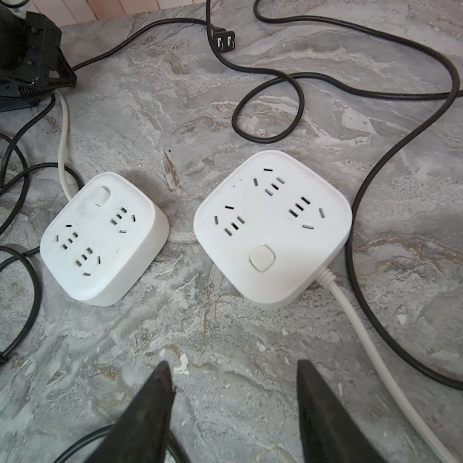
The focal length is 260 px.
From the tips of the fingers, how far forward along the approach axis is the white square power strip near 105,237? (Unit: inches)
5.2 inches

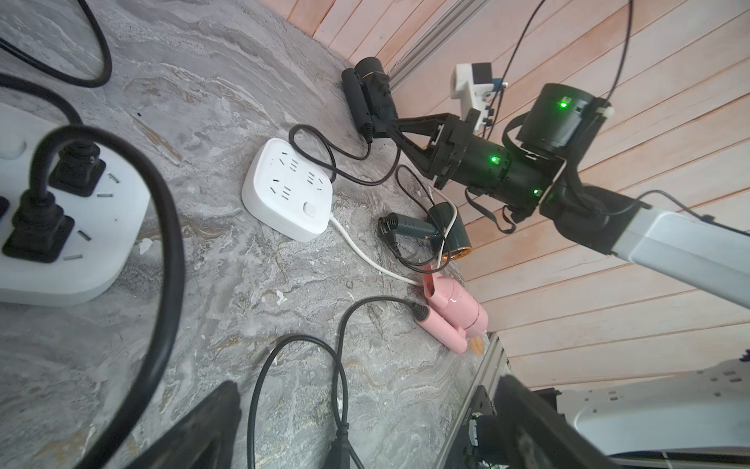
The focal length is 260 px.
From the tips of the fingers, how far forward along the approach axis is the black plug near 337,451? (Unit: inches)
2.7 inches

